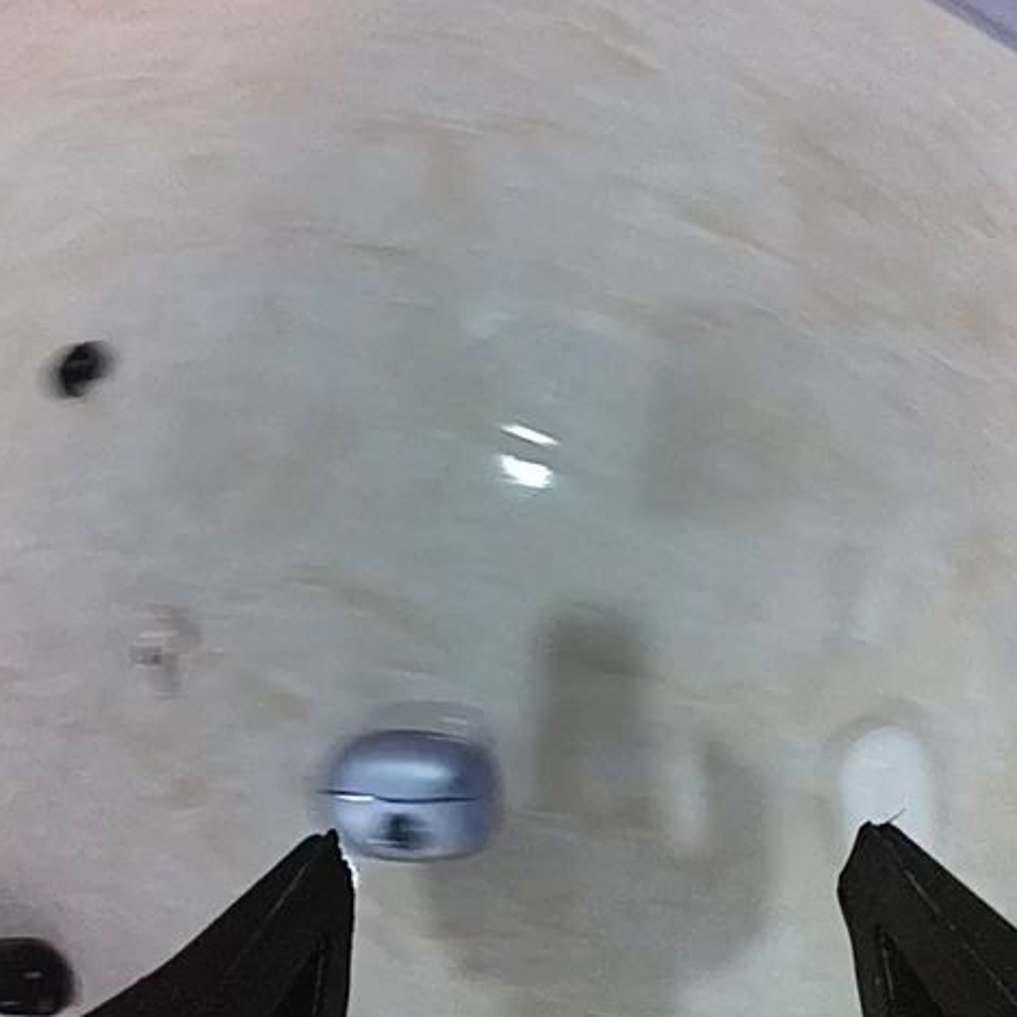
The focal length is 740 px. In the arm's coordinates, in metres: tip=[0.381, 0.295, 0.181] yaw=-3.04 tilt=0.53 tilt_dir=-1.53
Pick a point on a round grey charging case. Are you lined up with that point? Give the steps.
Round grey charging case: at (410, 792)
Where the gripper would land: (580, 688)
Offset right in the image ≈ -0.059 m
Offset up in the image ≈ -0.032 m
Image right, in the arm's axes = (cos(yaw), sin(yaw)) = (cos(-3.04), sin(-3.04)) = (-0.995, -0.101)
Image up, in the arm's axes = (-sin(yaw), cos(yaw)) = (0.101, -0.995)
Move = offset right × image right + offset up × image up = -0.059 × (-0.995, -0.101) + (-0.032) × (0.101, -0.995) = (0.055, 0.038) m
Target = tip + move = (0.381, 0.295) + (0.055, 0.038) = (0.436, 0.333) m
Distance to move = √(0.055² + 0.038²) = 0.067 m
Lined up (within 0.02 m)? 0.067 ≥ 0.02, so no
